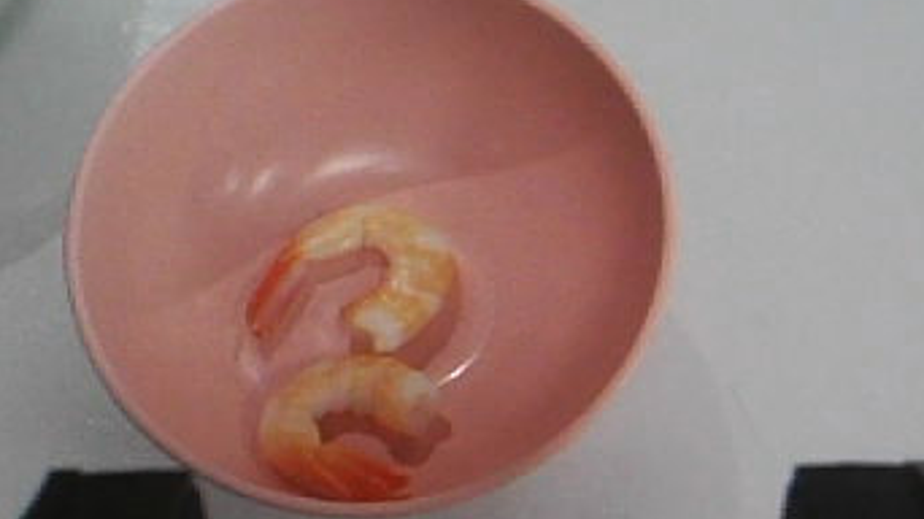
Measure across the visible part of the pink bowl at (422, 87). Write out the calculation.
Real size ~ 13.6 cm
Edge pixels: (159, 446), (577, 27)
Apparent size = sqrt((577 - 159)**2 + (446 - 27)**2) = 592 px
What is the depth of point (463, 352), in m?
0.33
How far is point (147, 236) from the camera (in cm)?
31.7
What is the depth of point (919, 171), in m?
0.37
